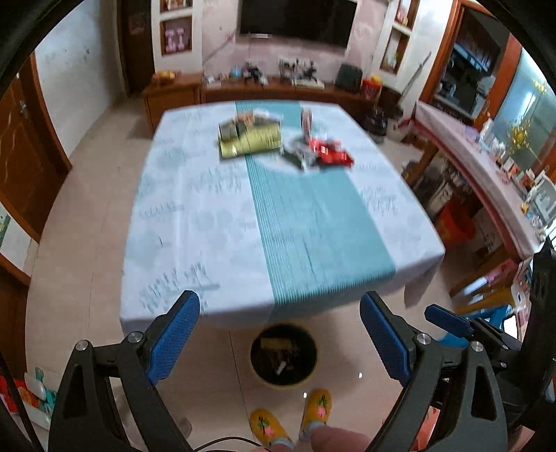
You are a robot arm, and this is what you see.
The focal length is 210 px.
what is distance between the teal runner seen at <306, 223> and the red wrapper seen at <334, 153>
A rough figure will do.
22 cm
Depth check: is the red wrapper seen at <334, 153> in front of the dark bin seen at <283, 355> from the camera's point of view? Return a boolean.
true
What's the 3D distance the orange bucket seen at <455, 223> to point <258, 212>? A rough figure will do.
138 cm
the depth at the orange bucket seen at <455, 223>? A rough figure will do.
104 cm
